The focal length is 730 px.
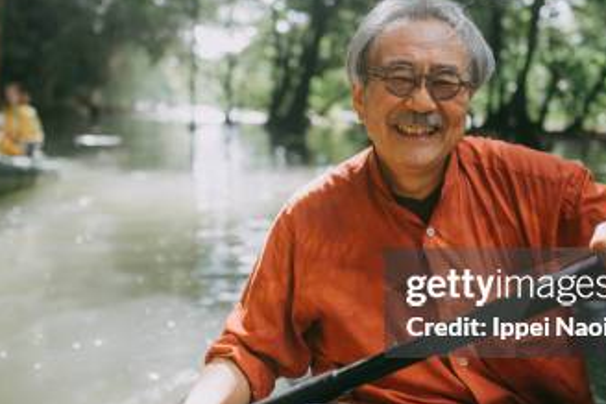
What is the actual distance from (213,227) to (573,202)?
8065 mm

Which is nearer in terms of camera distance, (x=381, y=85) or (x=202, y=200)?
(x=381, y=85)

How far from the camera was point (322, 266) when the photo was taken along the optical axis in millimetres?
2116

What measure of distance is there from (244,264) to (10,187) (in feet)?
18.4

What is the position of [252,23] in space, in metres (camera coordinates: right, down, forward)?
(-2.89, -10.18, 40.82)

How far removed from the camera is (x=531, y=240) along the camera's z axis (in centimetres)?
214

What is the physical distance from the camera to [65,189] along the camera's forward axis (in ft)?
43.0

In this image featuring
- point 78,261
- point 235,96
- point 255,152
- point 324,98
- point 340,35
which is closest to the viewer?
point 78,261

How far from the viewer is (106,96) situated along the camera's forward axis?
47.0 meters

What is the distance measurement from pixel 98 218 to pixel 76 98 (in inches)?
1225

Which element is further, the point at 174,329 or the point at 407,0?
the point at 174,329

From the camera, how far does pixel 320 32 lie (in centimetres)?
2839

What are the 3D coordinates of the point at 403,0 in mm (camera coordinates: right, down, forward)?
(297, -597, 2140)

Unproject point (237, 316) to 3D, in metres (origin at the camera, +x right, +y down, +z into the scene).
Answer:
(-0.19, 0.34, 2.15)

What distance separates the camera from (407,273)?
210cm

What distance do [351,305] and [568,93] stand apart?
1217 inches

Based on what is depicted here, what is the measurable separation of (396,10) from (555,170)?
2.20 ft

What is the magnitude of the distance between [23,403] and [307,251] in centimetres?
308

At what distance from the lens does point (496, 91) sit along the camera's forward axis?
29.9m

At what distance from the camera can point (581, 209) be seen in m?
2.10

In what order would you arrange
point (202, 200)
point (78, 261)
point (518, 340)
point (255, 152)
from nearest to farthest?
point (518, 340) < point (78, 261) < point (202, 200) < point (255, 152)

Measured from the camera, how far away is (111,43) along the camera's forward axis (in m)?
30.6
